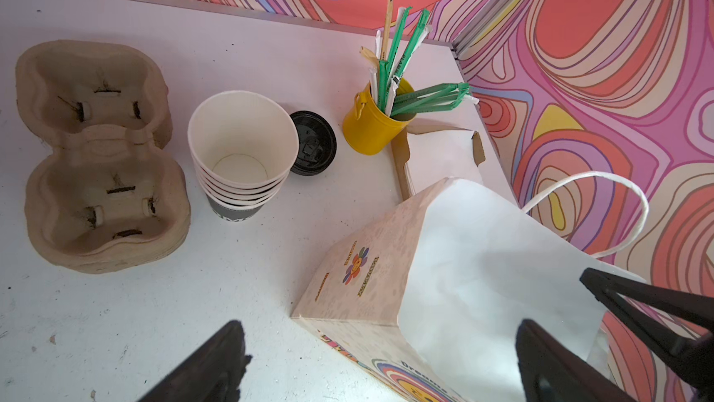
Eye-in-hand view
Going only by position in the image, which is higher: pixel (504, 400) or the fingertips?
the fingertips
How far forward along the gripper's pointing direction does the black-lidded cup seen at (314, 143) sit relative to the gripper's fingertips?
14.4 inches
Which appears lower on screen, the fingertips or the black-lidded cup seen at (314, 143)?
the fingertips
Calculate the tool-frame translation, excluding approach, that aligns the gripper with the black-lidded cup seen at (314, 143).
left 4.1 inches, down 2.7 inches
